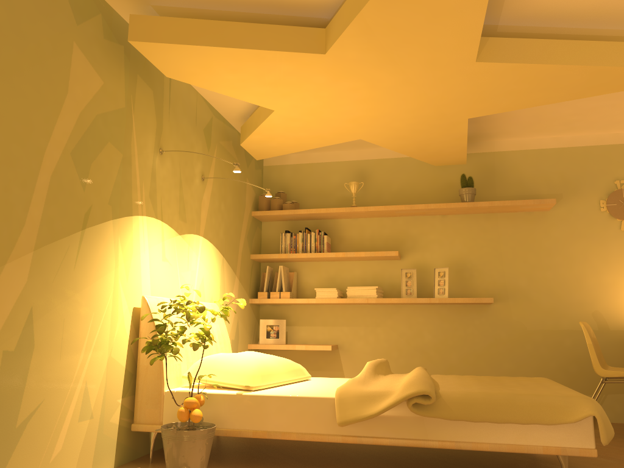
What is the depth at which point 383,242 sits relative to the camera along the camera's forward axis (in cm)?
495

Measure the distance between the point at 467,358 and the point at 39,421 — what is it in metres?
3.42

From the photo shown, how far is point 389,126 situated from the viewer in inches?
153

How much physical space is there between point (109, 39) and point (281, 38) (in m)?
0.91

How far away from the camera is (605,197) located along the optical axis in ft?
15.1

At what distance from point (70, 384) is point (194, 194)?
5.48 ft

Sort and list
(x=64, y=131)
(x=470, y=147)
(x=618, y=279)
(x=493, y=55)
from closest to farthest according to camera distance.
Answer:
(x=64, y=131) < (x=493, y=55) < (x=618, y=279) < (x=470, y=147)

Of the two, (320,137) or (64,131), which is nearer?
(64,131)

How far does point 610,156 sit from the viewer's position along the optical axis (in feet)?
15.2

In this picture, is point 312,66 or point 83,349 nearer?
point 83,349

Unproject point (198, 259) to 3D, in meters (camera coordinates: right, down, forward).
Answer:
(-0.81, 0.18, 3.83)

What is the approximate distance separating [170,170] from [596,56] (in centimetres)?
259

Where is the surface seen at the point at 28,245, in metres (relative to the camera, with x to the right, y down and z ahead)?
(-1.18, 0.05, 2.25)

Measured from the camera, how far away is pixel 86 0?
268 centimetres

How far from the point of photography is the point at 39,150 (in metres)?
2.33

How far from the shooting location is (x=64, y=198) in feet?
8.12

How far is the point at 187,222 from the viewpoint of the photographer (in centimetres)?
368

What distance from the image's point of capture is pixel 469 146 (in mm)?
4925

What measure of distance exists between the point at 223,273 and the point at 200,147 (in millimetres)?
1009

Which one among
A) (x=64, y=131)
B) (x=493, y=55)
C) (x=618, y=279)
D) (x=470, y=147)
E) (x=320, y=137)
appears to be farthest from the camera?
(x=470, y=147)

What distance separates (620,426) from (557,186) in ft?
6.48

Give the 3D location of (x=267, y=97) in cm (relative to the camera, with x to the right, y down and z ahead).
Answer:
(-28, -86, 342)

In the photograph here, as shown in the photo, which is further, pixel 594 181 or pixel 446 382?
pixel 594 181
